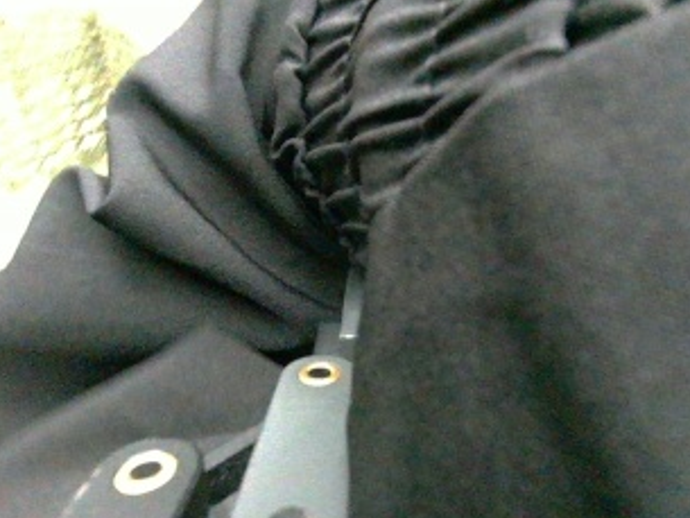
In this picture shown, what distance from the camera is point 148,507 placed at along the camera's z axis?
0.063 m

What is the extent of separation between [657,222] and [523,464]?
0.033 metres

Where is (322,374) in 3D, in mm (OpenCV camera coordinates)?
(-4, 21, 90)

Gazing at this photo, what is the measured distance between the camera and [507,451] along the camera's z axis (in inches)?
2.36

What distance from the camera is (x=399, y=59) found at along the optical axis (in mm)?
91

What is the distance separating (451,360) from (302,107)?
72 mm

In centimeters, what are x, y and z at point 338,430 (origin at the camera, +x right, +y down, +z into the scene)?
(-0.1, 2.7, 7.7)

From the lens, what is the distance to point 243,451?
80 mm

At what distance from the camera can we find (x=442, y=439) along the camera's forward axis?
0.065m

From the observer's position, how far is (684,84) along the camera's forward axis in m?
0.050

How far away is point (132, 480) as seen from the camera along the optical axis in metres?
0.067

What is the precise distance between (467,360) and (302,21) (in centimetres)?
8.5

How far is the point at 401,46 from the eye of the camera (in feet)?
0.298

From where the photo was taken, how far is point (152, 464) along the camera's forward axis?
7.0 cm

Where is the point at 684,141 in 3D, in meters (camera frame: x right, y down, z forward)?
(0.036, -0.012, 0.049)

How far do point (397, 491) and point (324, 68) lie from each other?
0.282 ft

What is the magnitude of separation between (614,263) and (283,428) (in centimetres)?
5.3
